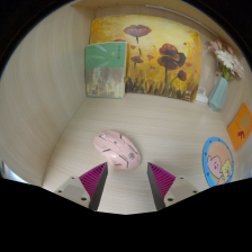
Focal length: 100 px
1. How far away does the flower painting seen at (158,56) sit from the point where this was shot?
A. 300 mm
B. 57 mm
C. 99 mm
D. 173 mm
A
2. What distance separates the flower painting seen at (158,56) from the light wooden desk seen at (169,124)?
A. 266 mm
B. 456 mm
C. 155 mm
A
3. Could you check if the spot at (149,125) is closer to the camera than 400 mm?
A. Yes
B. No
A
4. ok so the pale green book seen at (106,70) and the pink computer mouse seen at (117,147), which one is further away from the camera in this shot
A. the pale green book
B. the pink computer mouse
A
